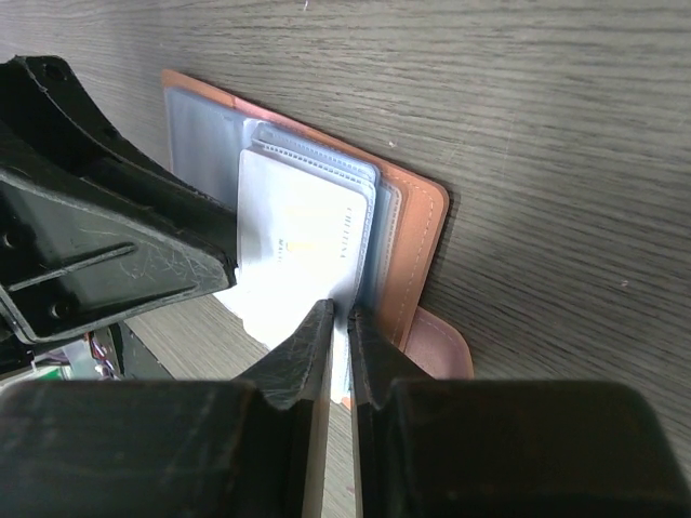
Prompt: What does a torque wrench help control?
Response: How tightly a bolt is turned.

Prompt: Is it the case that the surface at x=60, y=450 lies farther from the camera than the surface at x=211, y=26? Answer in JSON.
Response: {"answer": false}

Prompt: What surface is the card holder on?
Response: It is on a grey surface with a wood-grain pattern.

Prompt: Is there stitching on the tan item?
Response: Yes, along its edge.

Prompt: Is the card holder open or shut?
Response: It is open, with its clear sleeves showing.

